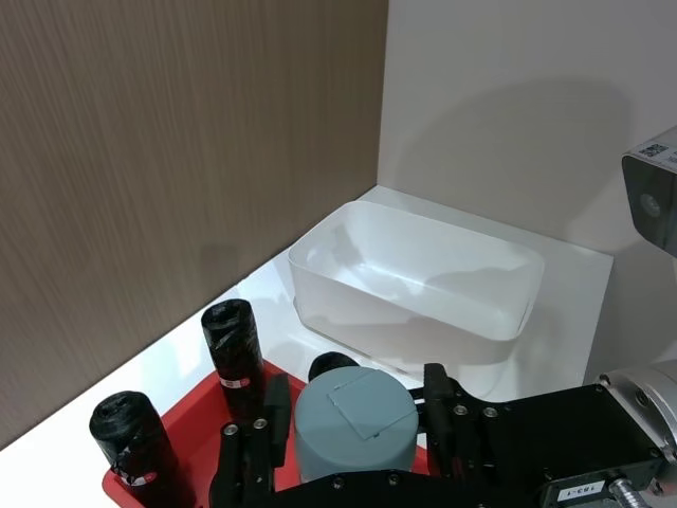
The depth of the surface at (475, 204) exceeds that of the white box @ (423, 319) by 42 cm.
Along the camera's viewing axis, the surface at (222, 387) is 42 cm out.
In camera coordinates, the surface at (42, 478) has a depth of 43 cm.
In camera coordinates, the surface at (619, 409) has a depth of 20 cm.
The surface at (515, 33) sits 68 cm from the camera.
